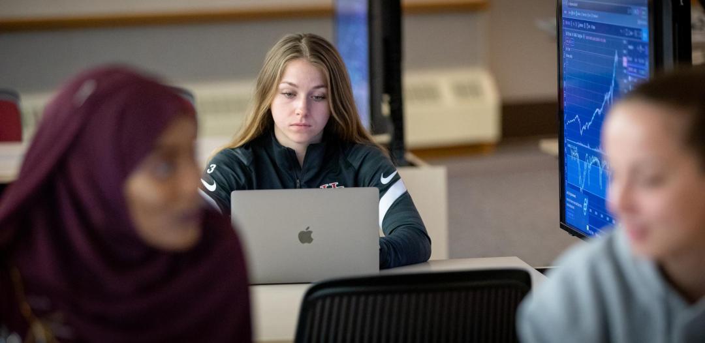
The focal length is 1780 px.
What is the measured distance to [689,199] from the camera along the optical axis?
7.26 feet

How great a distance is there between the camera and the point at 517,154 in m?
14.3

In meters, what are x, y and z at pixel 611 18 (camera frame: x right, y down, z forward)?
(0.49, -0.29, 3.40)

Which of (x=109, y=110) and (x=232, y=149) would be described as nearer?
(x=109, y=110)

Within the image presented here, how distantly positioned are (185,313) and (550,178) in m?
10.2

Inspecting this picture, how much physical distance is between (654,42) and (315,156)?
2.11m

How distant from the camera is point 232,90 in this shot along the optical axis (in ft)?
44.8

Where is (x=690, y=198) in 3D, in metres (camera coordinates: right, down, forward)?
(0.42, 0.03, 2.21)

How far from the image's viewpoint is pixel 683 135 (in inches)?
87.4

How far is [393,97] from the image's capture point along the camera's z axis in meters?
7.89

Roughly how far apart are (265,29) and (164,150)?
11.3 m

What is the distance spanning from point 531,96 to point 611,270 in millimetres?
12478

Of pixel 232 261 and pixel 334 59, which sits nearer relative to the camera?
pixel 232 261

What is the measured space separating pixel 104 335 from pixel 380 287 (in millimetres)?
620

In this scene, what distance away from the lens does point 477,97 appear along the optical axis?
1428 centimetres

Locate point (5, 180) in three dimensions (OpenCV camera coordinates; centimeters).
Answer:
(-128, 4, 660)

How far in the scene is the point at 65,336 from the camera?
2536 millimetres

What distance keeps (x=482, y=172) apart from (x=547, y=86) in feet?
6.35

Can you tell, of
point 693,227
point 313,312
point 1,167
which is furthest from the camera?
point 1,167

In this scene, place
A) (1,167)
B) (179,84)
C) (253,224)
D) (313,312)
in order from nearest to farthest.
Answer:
(313,312) < (253,224) < (1,167) < (179,84)

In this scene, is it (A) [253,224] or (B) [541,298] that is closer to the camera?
(B) [541,298]

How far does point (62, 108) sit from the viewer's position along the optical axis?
2.42 m

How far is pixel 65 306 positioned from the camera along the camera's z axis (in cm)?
249
